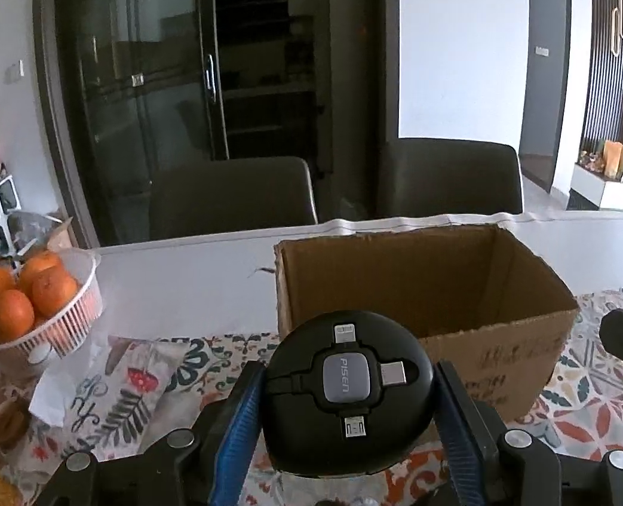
Tell me the distance from the viewpoint to pixel (x=620, y=147). Measure in meters. Number only.
Answer: 1.82
Tell me the distance from the viewpoint to pixel (x=608, y=150). Measure in meters. Number only.
Answer: 1.95
Tell me the distance from the viewpoint to pixel (x=114, y=212). Measure in meters. Number only.
Answer: 1.68
Tell me the distance from the viewpoint to pixel (x=398, y=134). Measure in meters. Number only.
Answer: 1.43
Tell me the distance from the viewpoint to pixel (x=136, y=231). Measure in meters. Number only.
Answer: 1.74
Tell me the distance from the viewpoint to pixel (x=407, y=140). Measure in meters. Number only.
Answer: 0.86
How far off is pixel (x=597, y=82) from whoever took this picture in meters? Number only.
Answer: 1.90
Roughly how far is pixel (x=114, y=212) from pixel (x=398, y=134) in the actual scene in meters? Number only.
Answer: 1.40
